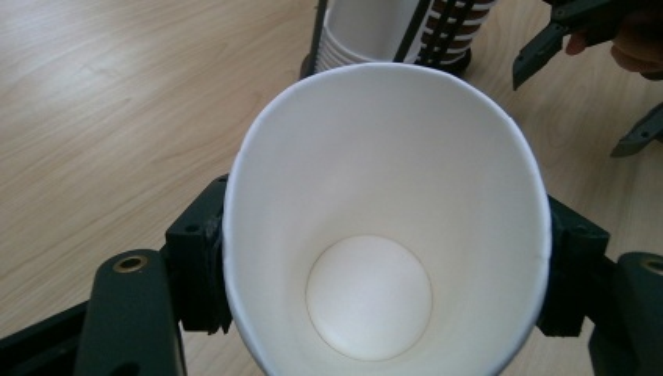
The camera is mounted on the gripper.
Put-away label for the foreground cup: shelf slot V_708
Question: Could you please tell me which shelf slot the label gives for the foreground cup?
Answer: The label gives shelf slot V_708 for the foreground cup.

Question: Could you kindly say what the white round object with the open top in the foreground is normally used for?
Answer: It is normally used for holding drinks.

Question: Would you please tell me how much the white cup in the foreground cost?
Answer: I'm sorry, but the photo doesn't show what the cup cost, so I can't tell.

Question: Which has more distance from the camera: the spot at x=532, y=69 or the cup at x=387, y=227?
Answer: spot at x=532, y=69

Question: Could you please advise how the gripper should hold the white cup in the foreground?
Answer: Please hold it gently by its sides, as squeezing too hard could crush or bend it.

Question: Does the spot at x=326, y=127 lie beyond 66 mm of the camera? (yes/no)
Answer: yes

